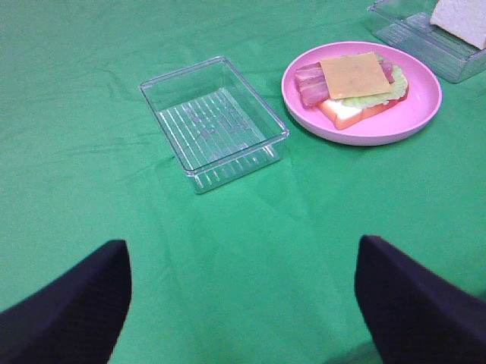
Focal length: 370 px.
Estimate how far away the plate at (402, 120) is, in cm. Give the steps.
Real size ≈ 20.6 cm
Edges: (282, 93), (441, 93)
Size in the image = 441 − 282 = 159 px
Distance from the camera = focal length × real size ÷ size in the image = 370 × 20.6 ÷ 159 = 47.9 cm
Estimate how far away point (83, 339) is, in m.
0.088
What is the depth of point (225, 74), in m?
0.556
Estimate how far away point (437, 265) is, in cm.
37.4
